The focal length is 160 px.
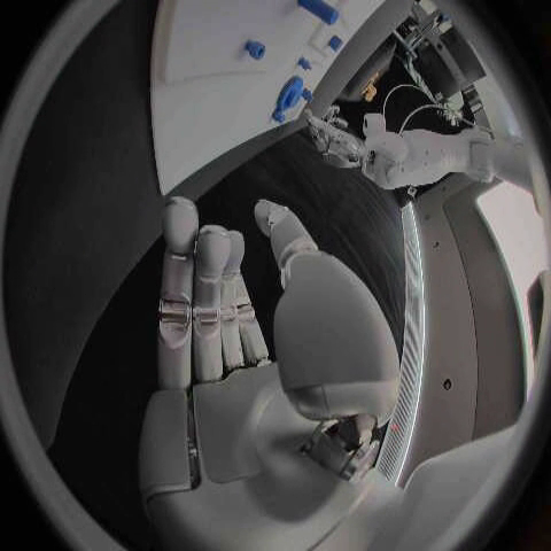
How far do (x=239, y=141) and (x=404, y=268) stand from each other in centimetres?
210.0

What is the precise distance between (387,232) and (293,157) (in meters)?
1.295

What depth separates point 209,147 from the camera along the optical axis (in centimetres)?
16.6

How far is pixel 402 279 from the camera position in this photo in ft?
4.423

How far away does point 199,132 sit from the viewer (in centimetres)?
13.2

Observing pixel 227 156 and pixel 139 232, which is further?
pixel 227 156

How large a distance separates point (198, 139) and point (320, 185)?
114.5 cm

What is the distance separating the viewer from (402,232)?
1811mm

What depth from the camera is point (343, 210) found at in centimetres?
113.5

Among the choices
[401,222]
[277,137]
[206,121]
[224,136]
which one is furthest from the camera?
[401,222]

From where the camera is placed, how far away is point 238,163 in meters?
0.289

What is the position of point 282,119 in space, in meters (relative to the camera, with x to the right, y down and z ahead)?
(0.022, -0.232, 0.234)

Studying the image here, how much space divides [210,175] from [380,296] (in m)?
1.295

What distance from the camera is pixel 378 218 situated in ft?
4.748

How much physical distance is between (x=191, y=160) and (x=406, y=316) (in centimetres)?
175.9

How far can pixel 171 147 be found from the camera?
4.51 inches

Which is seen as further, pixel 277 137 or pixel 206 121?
pixel 277 137

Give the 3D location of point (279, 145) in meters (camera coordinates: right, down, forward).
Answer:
(0.064, -0.778, 1.003)

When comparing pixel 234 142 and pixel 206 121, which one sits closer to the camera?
pixel 206 121

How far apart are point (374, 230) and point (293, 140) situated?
1027mm

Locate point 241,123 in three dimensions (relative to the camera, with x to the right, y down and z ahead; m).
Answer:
(-0.042, -0.177, 0.182)

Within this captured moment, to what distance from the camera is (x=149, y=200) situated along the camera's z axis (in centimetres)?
14.2

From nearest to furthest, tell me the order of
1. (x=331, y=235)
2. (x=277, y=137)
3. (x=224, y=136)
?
(x=224, y=136) → (x=277, y=137) → (x=331, y=235)
